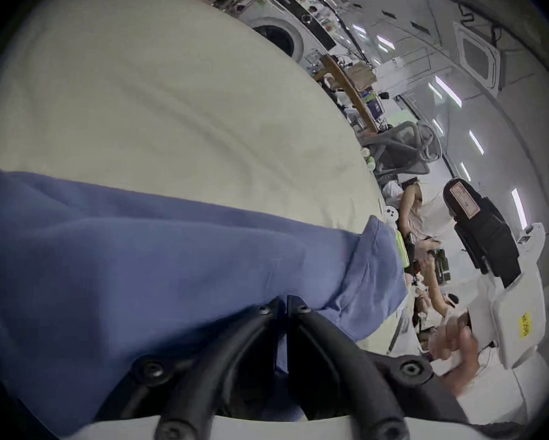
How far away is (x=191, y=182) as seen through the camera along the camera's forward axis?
94 mm

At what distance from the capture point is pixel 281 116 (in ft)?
0.69

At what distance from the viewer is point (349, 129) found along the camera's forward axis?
803mm

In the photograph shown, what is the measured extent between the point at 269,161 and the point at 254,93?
0.11 meters

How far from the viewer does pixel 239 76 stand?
0.567 ft

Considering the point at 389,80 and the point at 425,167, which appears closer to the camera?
the point at 425,167

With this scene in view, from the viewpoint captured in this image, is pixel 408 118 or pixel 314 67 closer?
pixel 314 67

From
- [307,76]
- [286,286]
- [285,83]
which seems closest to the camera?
[286,286]

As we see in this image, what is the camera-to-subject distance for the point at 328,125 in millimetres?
399

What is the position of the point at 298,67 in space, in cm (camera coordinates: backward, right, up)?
(-58.4, 9.9, 66.3)

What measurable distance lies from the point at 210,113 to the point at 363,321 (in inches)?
9.74

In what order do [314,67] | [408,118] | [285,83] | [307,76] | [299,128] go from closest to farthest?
[299,128] < [285,83] < [307,76] < [314,67] < [408,118]

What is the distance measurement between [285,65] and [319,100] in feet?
0.55

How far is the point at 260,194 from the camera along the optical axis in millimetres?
136

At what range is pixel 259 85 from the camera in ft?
0.67

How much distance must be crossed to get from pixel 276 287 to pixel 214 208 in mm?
67

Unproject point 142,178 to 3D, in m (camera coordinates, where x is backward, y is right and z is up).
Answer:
(-0.072, -0.066, 0.021)

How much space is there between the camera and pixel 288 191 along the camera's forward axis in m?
0.16

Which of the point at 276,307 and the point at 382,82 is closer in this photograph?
the point at 276,307

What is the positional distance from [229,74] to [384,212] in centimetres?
62.1

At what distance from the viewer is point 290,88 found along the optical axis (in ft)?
1.00

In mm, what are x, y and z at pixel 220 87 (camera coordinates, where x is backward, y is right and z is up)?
(-139, -54, 131)

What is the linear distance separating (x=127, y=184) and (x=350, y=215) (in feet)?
0.96
